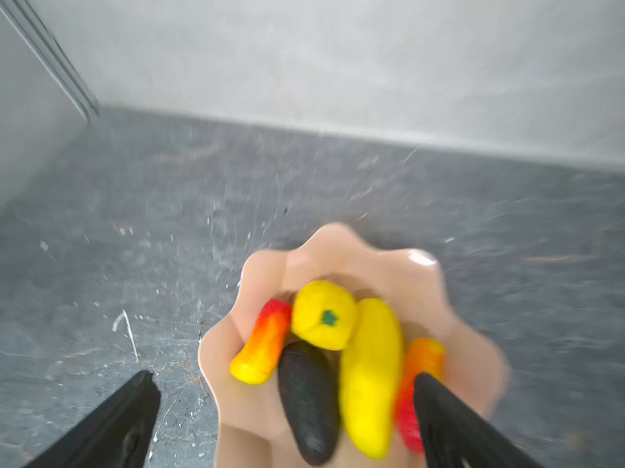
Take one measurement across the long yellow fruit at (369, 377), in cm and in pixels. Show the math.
Physical span ~ 5.0 cm
Endpoints: (340, 373), (399, 382)
Span in the image = sqrt((399 - 340)**2 + (382 - 373)**2) = 60 px
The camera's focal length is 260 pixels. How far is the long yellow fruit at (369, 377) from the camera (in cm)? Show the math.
Depth = focal length * physical span / span in the image = 260 * 5.0 / 60 = 21.7 cm
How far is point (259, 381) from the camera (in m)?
0.247
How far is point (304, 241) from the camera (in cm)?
37.0
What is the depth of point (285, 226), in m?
0.387
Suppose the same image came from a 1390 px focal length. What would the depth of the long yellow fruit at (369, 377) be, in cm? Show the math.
Depth = focal length * physical span / span in the image = 1390 * 5.0 / 60 = 115.8 cm
